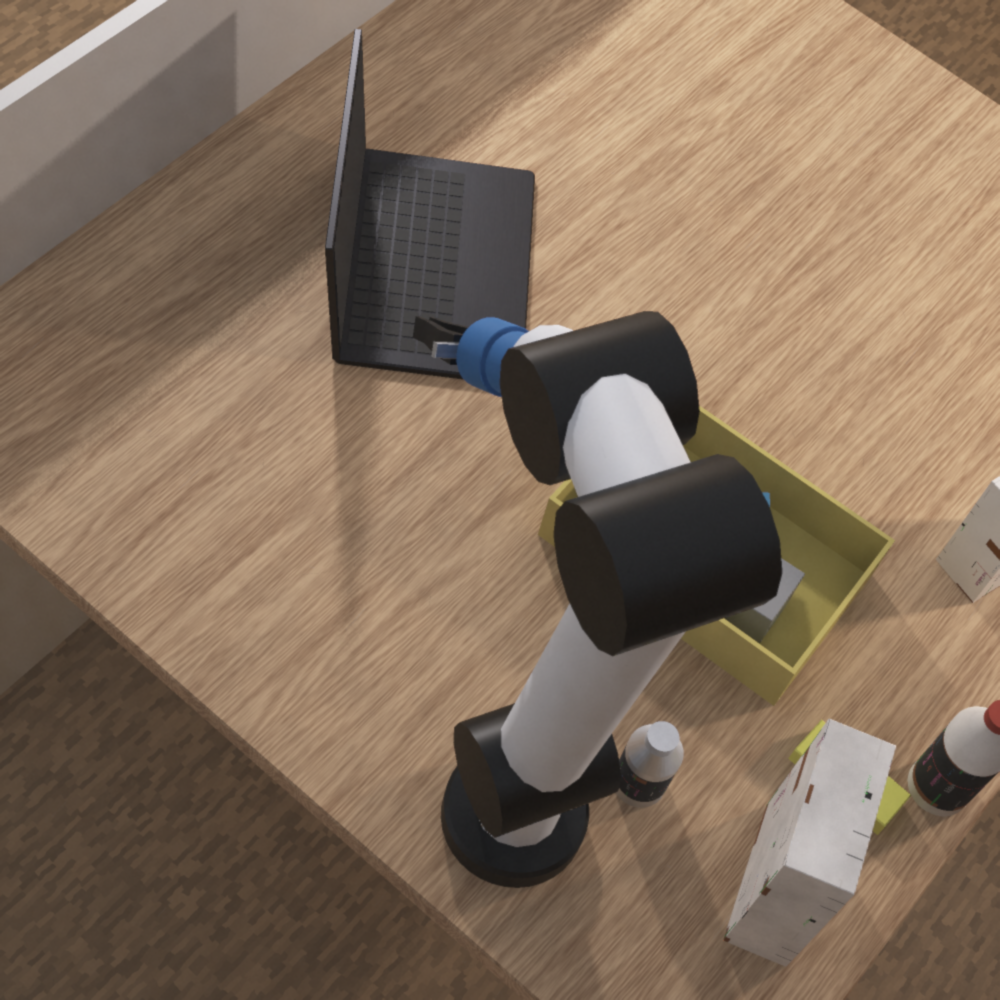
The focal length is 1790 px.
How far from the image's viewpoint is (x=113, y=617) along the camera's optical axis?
1753 millimetres

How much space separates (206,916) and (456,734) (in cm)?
106.2

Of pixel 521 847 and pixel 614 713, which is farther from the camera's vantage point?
pixel 521 847

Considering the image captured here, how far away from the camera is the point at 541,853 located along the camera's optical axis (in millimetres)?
1652

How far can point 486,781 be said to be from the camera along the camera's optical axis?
5.026 ft

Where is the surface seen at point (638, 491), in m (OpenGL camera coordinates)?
(0.089, 0.005, -1.149)

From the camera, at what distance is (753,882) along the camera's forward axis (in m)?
1.624

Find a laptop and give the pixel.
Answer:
(419,245)

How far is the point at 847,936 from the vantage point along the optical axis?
168.8 cm

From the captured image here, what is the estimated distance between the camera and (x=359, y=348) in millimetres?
1943

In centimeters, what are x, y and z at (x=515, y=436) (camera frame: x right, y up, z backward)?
(1.2, 4.8, -135.6)

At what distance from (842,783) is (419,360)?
686 millimetres

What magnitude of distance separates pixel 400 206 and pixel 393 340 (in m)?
0.190

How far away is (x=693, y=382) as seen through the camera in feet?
4.271

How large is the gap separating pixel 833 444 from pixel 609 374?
755 mm

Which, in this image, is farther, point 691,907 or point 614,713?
point 691,907

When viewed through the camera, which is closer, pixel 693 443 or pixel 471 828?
pixel 471 828

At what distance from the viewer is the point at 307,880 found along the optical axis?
254.7 cm
